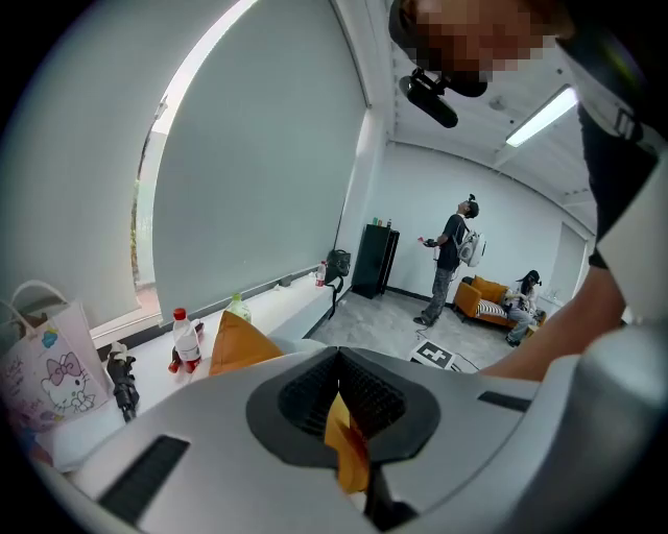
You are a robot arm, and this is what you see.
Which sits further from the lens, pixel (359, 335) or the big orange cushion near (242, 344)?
Pixel (359, 335)
